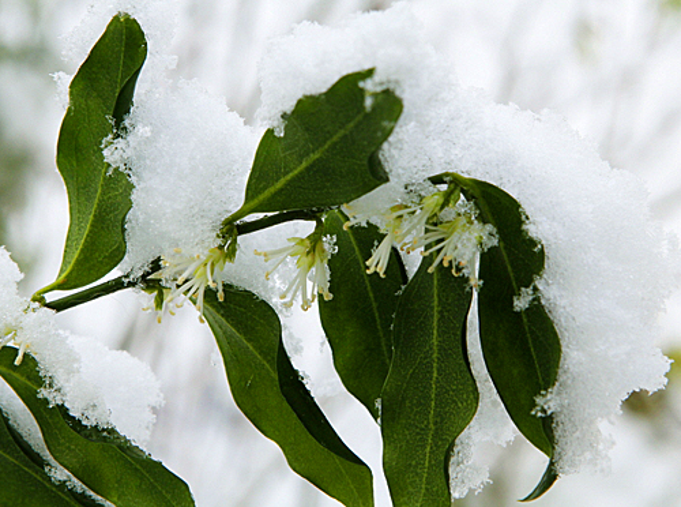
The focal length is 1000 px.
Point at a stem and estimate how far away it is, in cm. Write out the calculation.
Location: (157, 262)
Endpoints: (45, 305), (318, 213)
Size in pixels = √((318 - 45)² + (305 - 213)²) = 288 px
True size ≈ 5.1 cm
Depth = focal length × true size / size in pixels = 1000 × 5.1 / 288 = 17.7 cm
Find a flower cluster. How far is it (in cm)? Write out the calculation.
Location: (432, 232)
Endpoints: (345, 226), (495, 235)
Size in pixels = √((495 - 345)² + (235 - 226)²) = 150 px
True size ≈ 2.5 cm
Depth = focal length × true size / size in pixels = 1000 × 2.5 / 150 = 16.7 cm
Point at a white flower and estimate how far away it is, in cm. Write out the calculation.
Location: (399, 228)
Endpoints: (367, 260), (447, 191)
Size in pixels = √((447 - 367)² + (260 - 191)²) = 106 px
True size ≈ 1.7 cm
Depth = focal length × true size / size in pixels = 1000 × 1.7 / 106 = 16.0 cm
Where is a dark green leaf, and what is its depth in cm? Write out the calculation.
Location: (515, 327)
Endpoints: (488, 183), (542, 491)
Size in pixels = √((542 - 488)² + (491 - 183)²) = 313 px
True size ≈ 5.1 cm
Depth = focal length × true size / size in pixels = 1000 × 5.1 / 313 = 16.3 cm
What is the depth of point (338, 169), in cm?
14.8
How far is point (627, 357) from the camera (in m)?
0.16
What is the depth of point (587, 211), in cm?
16.4
